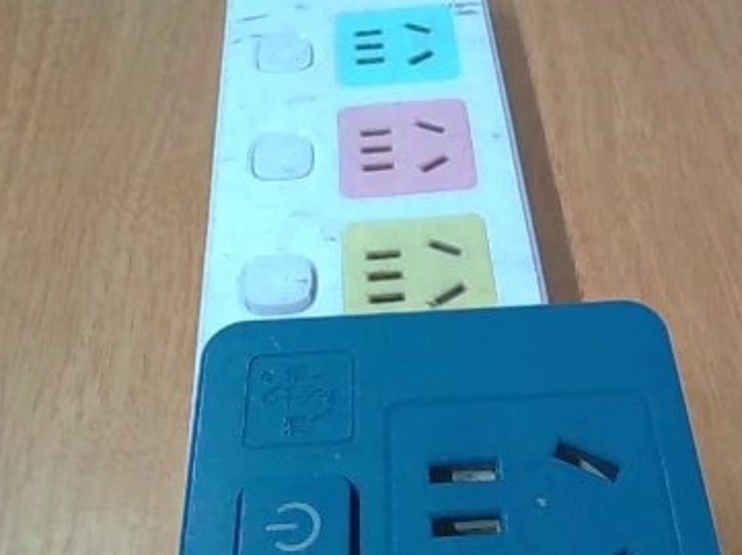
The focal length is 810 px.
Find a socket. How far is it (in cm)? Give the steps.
Position in the image: (405, 264)
Edges: (344, 268), (489, 259)
Span in the image = √((489 − 344)² + (268 − 259)²) = 145 px
True span ≈ 3.3 cm
Depth = focal length × true span ÷ span in the image = 810 × 3.3 ÷ 145 = 18.4 cm
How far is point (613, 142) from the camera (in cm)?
25.1
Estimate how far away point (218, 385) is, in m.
0.097
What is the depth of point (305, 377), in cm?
9.8
